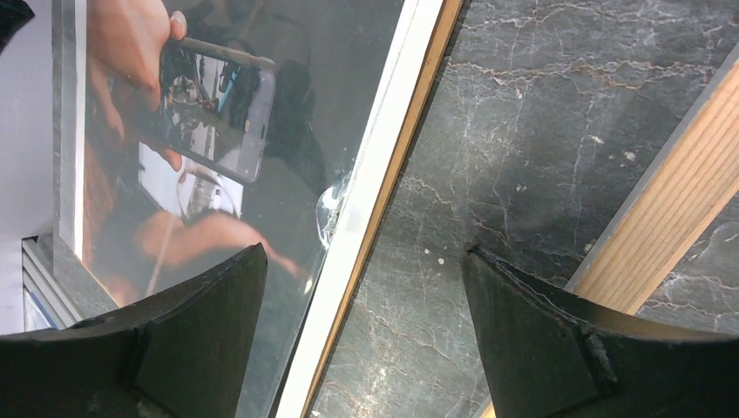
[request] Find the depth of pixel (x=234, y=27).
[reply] around 199 mm
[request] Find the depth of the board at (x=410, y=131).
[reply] around 156 mm
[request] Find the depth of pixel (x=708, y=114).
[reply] around 105 mm
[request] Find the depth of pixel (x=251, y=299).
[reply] around 128 mm
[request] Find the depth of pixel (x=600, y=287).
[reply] around 126 mm
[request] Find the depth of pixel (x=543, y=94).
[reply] around 129 mm
